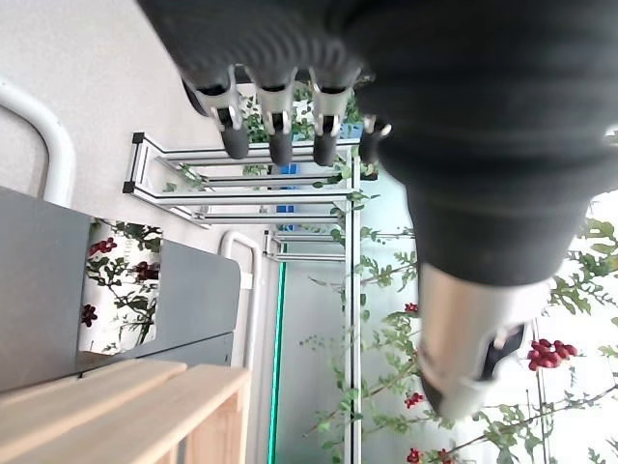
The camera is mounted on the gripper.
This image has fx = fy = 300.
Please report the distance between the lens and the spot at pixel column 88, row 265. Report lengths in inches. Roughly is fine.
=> 10 in.
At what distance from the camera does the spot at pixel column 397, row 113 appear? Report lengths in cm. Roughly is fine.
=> 6 cm.
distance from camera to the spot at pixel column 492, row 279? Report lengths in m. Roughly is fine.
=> 0.06 m.
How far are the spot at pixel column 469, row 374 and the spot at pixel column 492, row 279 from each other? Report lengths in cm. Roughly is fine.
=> 3 cm.
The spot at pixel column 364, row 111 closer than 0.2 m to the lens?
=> Yes.
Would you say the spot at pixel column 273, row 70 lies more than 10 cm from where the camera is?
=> No.
